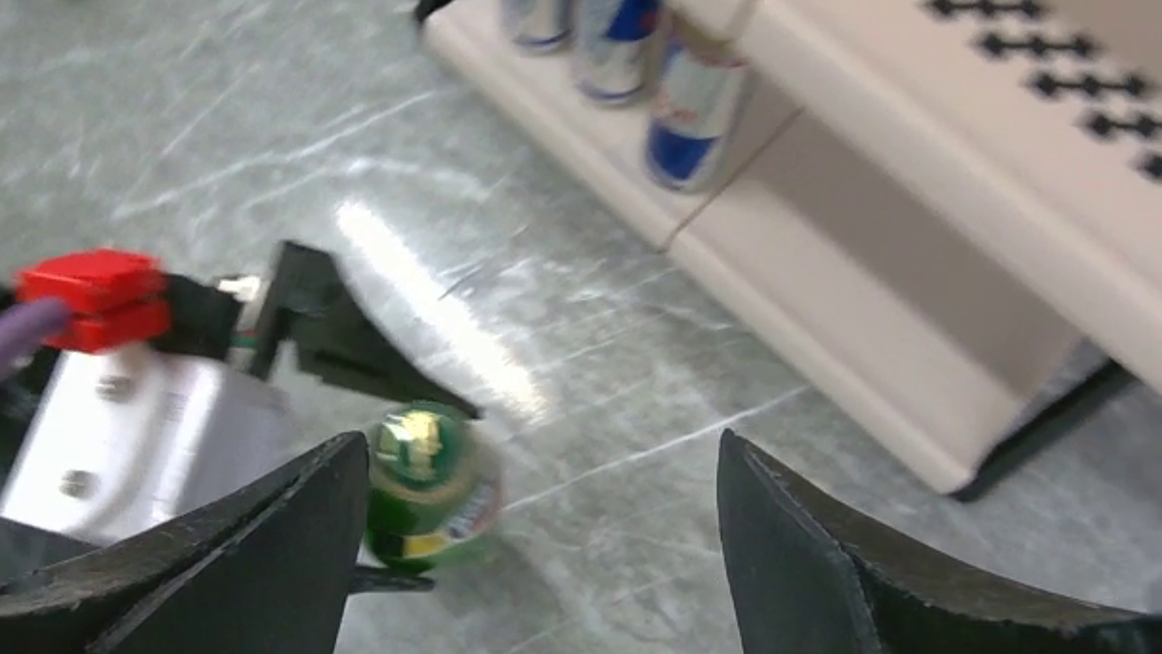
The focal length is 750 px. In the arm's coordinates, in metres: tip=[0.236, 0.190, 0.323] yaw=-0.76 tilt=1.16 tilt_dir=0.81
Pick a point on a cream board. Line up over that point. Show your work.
Cream board: at (1057, 201)
Going straight down, the gripper lands at: (554, 538)
Gap right in the picture ≈ 0.181 m
Gap up in the picture ≈ 0.106 m
Picture right, in the arm's axes = (cos(yaw), sin(yaw)) = (cos(-0.76), sin(-0.76)) = (0.725, -0.689)
Picture up, in the arm's axes = (-sin(yaw), cos(yaw)) = (0.689, 0.725)
Move = gap right × picture right + gap up × picture up = 0.181 × (0.725, -0.689) + 0.106 × (0.689, 0.725) = (0.204, -0.048) m
New position = tip + move = (0.236, 0.190) + (0.204, -0.048) = (0.440, 0.142) m
Length of the move = √(0.204² + (-0.048)²) = 0.210 m
Lined up before the move (within 0.02 m)? 0.210 ≥ 0.02, so no
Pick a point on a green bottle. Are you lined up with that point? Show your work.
Green bottle: at (438, 492)
Going straight down, the gripper lands at: (554, 538)
Gap right in the picture ≈ -0.032 m
Gap up in the picture ≈ 0.000 m
Picture right, in the arm's axes = (cos(yaw), sin(yaw)) = (cos(-0.76), sin(-0.76)) = (0.725, -0.689)
Picture up, in the arm's axes = (-sin(yaw), cos(yaw)) = (0.689, 0.725)
Move = gap right × picture right + gap up × picture up = -0.032 × (0.725, -0.689) + 0.000 × (0.689, 0.725) = (-0.023, 0.022) m
New position = tip + move = (0.236, 0.190) + (-0.023, 0.022) = (0.213, 0.212) m
Length of the move = √((-0.023)² + 0.022²) = 0.032 m
Lined up (within 0.02 m)? 0.032 ≥ 0.02, so no
